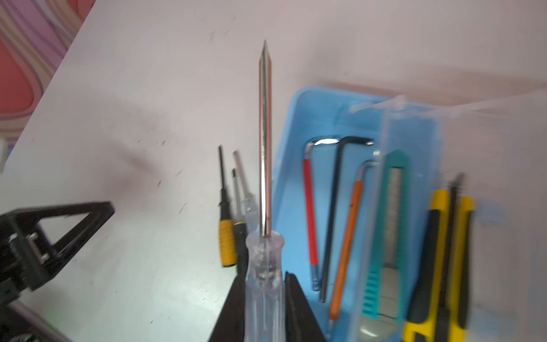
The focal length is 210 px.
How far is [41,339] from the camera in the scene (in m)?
0.30

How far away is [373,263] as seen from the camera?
0.649 feet

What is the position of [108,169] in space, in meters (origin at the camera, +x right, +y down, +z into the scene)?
(-0.283, -0.003, 0.352)

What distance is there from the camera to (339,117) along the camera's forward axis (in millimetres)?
297

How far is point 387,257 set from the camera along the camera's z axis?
19.5 centimetres

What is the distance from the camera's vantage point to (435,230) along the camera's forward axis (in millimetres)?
193

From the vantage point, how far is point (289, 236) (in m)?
0.29

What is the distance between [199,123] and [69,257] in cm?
22.4

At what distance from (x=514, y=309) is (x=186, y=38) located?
0.58 m

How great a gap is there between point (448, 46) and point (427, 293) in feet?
1.06

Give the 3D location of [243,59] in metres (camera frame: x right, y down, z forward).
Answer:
(-0.053, -0.180, 0.362)

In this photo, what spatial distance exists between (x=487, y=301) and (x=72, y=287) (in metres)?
0.55

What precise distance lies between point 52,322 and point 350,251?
44.7cm

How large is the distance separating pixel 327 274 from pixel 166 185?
0.26 metres

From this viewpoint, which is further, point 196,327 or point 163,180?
point 163,180

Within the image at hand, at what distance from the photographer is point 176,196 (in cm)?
32.5

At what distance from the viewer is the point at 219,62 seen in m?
0.37

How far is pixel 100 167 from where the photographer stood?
0.35 meters

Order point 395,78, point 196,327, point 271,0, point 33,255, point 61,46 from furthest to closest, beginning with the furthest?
point 61,46 → point 271,0 → point 395,78 → point 196,327 → point 33,255

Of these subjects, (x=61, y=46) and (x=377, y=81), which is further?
(x=61, y=46)

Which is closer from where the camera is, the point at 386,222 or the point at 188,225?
the point at 386,222

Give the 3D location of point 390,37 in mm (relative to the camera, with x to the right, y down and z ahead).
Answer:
(181, -195, 334)

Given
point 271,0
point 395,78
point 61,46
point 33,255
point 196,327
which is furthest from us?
point 61,46
